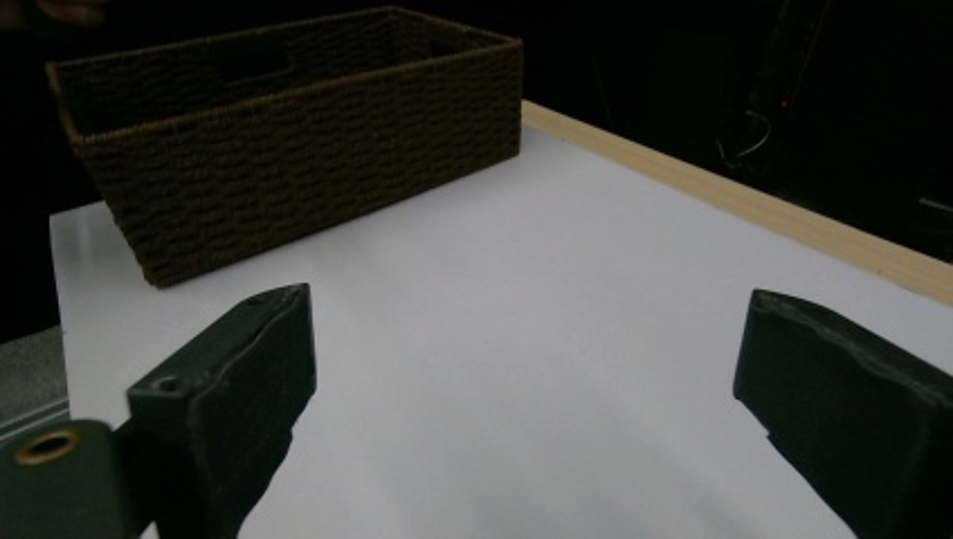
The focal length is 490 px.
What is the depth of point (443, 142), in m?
0.47
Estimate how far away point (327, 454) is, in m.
0.27
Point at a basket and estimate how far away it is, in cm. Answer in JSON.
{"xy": [293, 147], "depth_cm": 38.2}
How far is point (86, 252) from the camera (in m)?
0.42
